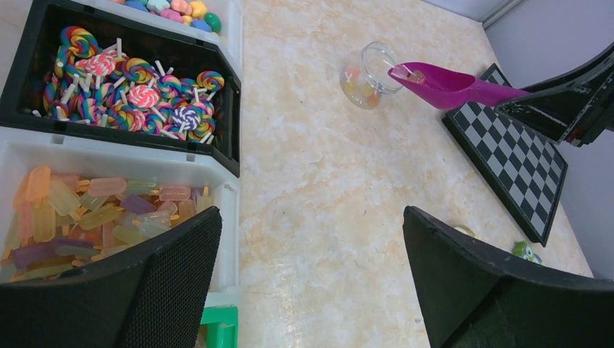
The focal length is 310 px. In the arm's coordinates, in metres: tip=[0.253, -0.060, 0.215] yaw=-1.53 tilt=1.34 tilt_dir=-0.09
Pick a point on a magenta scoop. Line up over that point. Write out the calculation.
Magenta scoop: pixel (448, 88)
Going straight down, the gripper lands at: (227, 264)
Gap right in the image ≈ 0.251 m
Gap up in the image ≈ 0.236 m
Image right, in the arm's axes = (cos(yaw), sin(yaw)) = (cos(-1.53), sin(-1.53)) = (0.041, -0.999)
Image up, in the arm's axes = (-sin(yaw), cos(yaw)) = (0.999, 0.041)
Move = gap right · image right + gap up · image up = 0.251 · (0.041, -0.999) + 0.236 · (0.999, 0.041) = (0.246, -0.241) m
Target = tip + move = (0.253, -0.060) + (0.246, -0.241) = (0.499, -0.301) m
Length of the move = √(0.246² + (-0.241)²) = 0.344 m
Lined up before the move (within 0.02 m)? 0.344 ≥ 0.02, so no
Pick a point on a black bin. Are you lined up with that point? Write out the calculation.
Black bin: pixel (186, 54)
Going straight down, the gripper lands at: (227, 264)
Gap right in the image ≈ -0.071 m
Gap up in the image ≈ 0.189 m
Image right, in the arm's axes = (cos(yaw), sin(yaw)) = (cos(-1.53), sin(-1.53)) = (0.041, -0.999)
Image up, in the arm's axes = (-sin(yaw), cos(yaw)) = (0.999, 0.041)
Move = gap right · image right + gap up · image up = -0.071 · (0.041, -0.999) + 0.189 · (0.999, 0.041) = (0.186, 0.079) m
Target = tip + move = (0.253, -0.060) + (0.186, 0.079) = (0.439, 0.019) m
Length of the move = √(0.186² + 0.079²) = 0.202 m
Lined up (within 0.02 m)? 0.202 ≥ 0.02, so no
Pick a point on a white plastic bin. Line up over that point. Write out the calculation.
White plastic bin: pixel (93, 159)
Going straight down, the gripper lands at: (227, 264)
Gap right in the image ≈ -0.118 m
Gap up in the image ≈ 0.063 m
Image right, in the arm's axes = (cos(yaw), sin(yaw)) = (cos(-1.53), sin(-1.53)) = (0.041, -0.999)
Image up, in the arm's axes = (-sin(yaw), cos(yaw)) = (0.999, 0.041)
Move = gap right · image right + gap up · image up = -0.118 · (0.041, -0.999) + 0.063 · (0.999, 0.041) = (0.058, 0.120) m
Target = tip + move = (0.253, -0.060) + (0.058, 0.120) = (0.311, 0.060) m
Length of the move = √(0.058² + 0.120²) = 0.133 m
Lined up before the move (within 0.02 m)? 0.133 ≥ 0.02, so no
